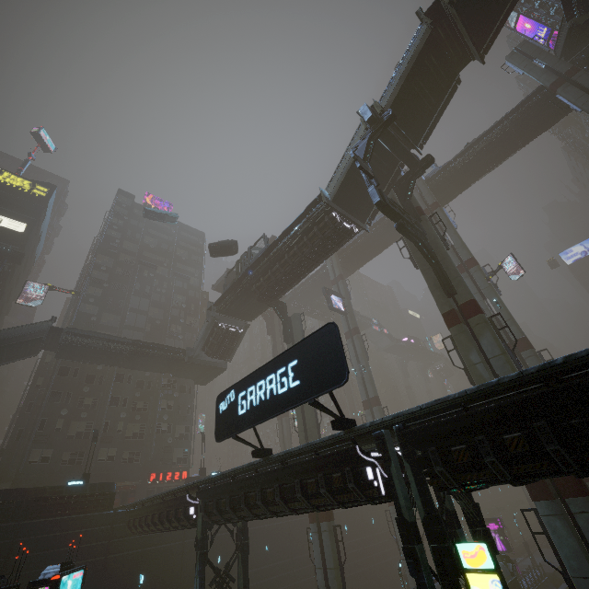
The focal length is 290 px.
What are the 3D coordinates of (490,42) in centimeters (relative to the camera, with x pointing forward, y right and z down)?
(2195, 1465, -1876)

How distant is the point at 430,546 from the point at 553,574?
152ft

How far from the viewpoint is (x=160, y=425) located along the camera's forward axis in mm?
38625

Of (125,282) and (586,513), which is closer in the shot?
(586,513)

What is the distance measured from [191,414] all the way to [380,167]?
40577 millimetres

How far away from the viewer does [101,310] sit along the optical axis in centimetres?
4131

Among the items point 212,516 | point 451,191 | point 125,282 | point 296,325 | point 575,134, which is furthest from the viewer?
point 575,134

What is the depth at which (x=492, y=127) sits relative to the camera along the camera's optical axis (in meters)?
33.3

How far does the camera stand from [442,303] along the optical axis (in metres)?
19.4

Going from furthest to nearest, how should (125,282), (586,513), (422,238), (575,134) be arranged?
1. (575,134)
2. (125,282)
3. (422,238)
4. (586,513)

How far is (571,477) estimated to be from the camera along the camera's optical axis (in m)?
12.8

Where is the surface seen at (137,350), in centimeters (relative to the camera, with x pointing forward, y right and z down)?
(3269, -1742, 618)

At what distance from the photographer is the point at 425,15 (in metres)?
20.0

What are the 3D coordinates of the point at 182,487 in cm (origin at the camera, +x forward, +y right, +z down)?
(1655, -628, 1083)

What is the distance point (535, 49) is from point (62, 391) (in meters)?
63.8

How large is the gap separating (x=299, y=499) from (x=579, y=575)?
1177 cm

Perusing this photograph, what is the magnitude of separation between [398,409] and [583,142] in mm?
72165

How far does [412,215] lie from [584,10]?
20.7 metres

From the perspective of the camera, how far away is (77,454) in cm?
3306

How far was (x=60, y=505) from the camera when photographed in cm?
2256

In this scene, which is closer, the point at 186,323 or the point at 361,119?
the point at 361,119

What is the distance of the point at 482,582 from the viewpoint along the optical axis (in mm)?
6980

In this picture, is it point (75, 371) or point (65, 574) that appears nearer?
point (65, 574)
